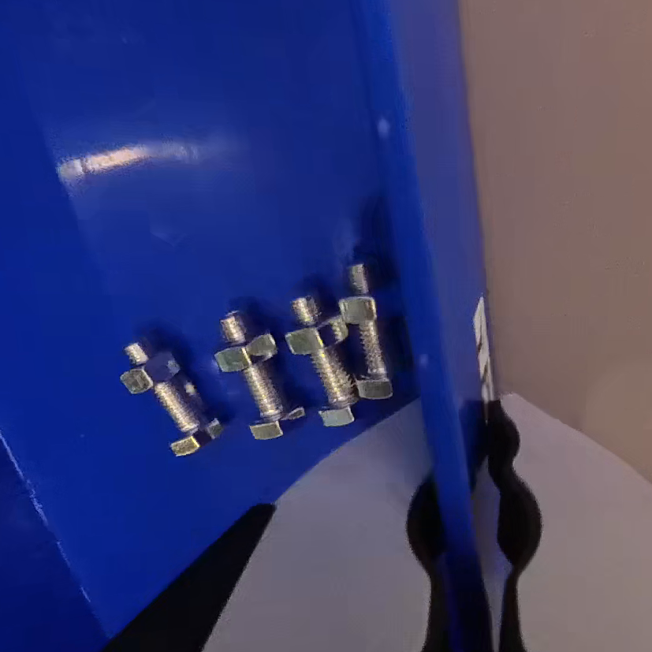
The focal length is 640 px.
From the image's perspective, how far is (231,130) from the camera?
18.8 cm

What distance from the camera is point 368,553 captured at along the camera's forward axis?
0.277 ft

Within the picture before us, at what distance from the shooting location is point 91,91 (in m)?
0.199

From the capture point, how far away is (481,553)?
95mm

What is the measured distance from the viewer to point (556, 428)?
10.7cm

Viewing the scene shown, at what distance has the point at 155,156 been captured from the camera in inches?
7.84

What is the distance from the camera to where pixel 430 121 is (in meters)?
0.092
